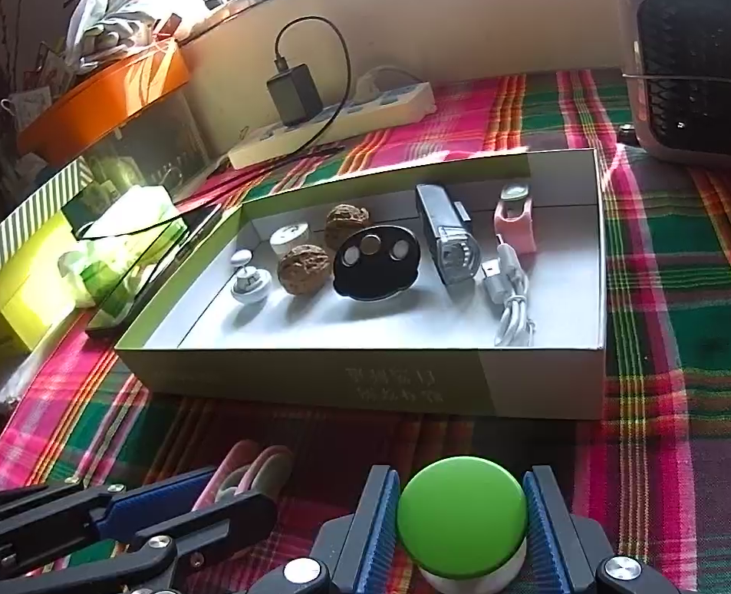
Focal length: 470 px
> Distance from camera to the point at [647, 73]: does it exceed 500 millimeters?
no
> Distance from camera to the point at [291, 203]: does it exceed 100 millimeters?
yes
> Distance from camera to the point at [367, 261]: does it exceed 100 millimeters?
yes
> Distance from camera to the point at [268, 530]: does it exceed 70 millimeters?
yes
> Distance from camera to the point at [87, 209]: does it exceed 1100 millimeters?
no
